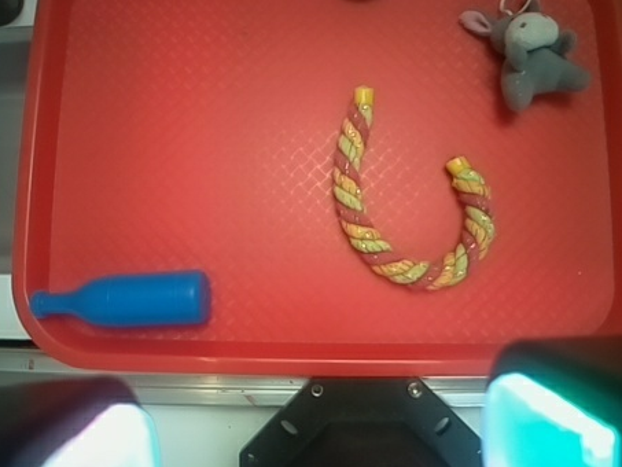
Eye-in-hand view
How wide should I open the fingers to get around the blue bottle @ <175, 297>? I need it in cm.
3.1 cm.
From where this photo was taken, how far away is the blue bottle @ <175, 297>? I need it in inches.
10.2 in.
